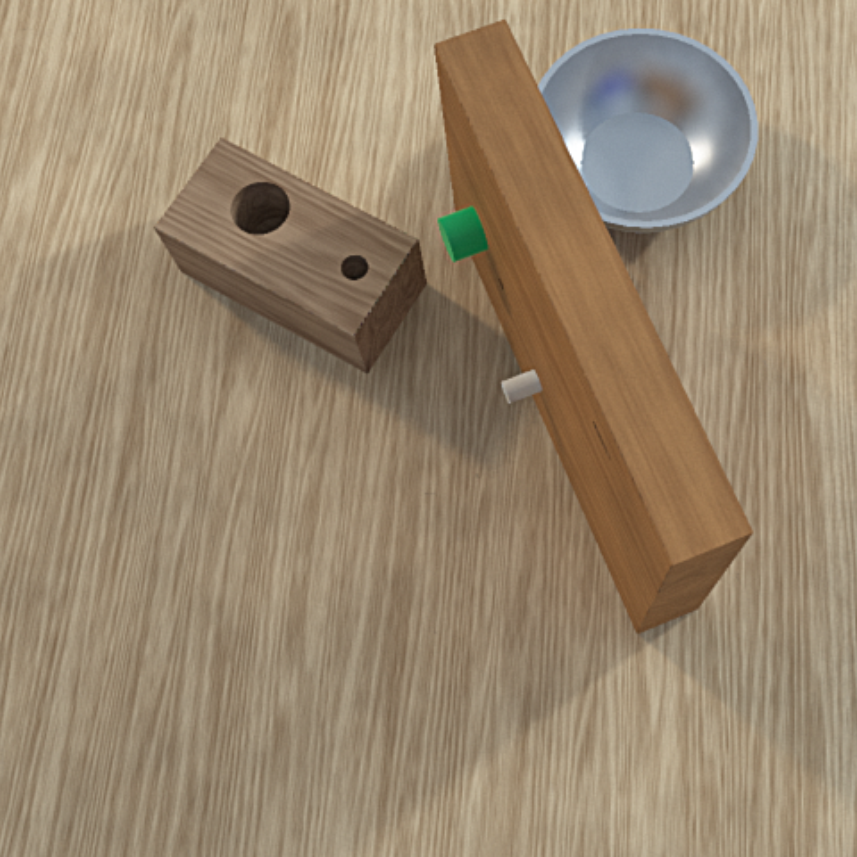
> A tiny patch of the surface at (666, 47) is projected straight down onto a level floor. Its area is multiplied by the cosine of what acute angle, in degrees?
Approx. 72°
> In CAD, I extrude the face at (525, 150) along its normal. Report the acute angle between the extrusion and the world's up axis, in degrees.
Approx. 0°
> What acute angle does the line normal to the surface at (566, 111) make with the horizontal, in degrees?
Approx. 38°
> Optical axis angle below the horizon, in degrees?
Approx. 71°
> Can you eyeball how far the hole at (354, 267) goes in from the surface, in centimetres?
Approx. 1.8 centimeters
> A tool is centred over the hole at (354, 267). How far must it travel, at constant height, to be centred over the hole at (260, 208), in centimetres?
Approx. 4.9 centimeters
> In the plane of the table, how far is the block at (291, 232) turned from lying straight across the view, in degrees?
Approx. 31°
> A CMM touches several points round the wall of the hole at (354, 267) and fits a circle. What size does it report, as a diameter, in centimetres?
Approx. 1.1 centimeters
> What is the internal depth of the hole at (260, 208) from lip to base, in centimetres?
Approx. 3.2 centimeters
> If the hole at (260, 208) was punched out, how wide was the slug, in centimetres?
Approx. 2.5 centimeters
